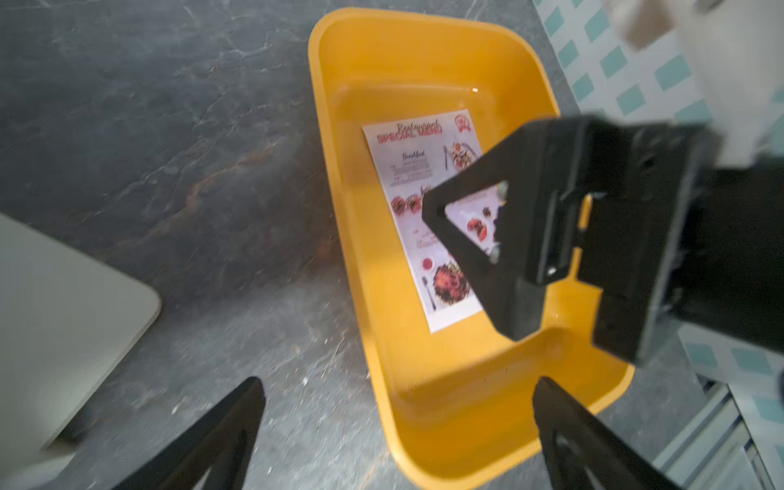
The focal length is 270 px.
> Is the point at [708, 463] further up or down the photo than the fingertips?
Down
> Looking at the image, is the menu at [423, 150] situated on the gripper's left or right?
Right
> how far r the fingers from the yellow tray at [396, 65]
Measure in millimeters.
291 millimeters
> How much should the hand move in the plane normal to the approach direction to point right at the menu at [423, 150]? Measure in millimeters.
32 millimeters right / 31 millimeters up
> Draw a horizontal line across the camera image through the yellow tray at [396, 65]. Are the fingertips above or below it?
Below
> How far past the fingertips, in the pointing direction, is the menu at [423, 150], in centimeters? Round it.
25 centimeters
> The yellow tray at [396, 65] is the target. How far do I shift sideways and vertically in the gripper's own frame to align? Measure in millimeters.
1 millimeter to the right, 109 millimeters up
